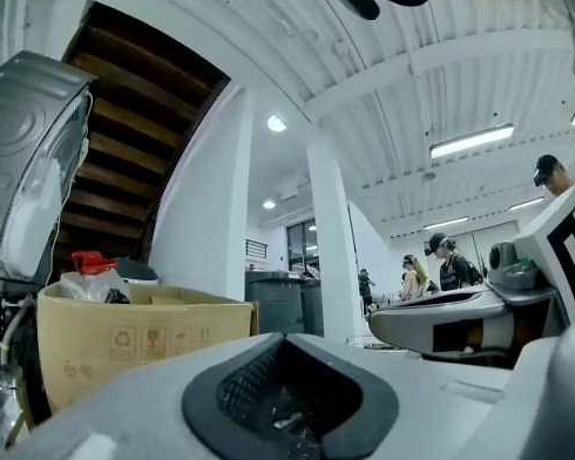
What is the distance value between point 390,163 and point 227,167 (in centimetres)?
240.3

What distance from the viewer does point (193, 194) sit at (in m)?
1.204

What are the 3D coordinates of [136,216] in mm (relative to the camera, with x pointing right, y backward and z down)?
(-1513, -1464, -171)

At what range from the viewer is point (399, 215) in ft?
12.794

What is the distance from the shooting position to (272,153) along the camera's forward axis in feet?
14.734

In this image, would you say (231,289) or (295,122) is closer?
(231,289)

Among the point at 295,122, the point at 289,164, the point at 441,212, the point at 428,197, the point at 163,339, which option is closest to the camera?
the point at 163,339

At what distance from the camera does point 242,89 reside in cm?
125.5

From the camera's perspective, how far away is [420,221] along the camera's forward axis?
368.8cm

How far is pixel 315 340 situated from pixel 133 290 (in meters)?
0.838

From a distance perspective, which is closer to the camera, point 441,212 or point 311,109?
point 311,109

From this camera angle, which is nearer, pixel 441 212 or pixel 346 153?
pixel 346 153

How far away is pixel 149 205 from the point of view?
1.543m

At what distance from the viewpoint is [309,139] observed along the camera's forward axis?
66.70 inches

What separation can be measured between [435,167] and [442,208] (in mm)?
1814

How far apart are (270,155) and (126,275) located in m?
4.401

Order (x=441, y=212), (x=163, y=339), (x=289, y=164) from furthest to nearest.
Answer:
(x=289, y=164)
(x=441, y=212)
(x=163, y=339)

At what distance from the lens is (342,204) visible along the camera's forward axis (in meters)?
1.467

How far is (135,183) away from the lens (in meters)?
1.341

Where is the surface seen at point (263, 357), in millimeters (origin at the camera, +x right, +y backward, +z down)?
(-12, -76, 65)

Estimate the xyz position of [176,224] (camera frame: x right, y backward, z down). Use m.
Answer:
(-0.897, -1.298, -0.058)

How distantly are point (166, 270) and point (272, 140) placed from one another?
387.7 cm

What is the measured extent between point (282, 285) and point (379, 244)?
14.028 ft
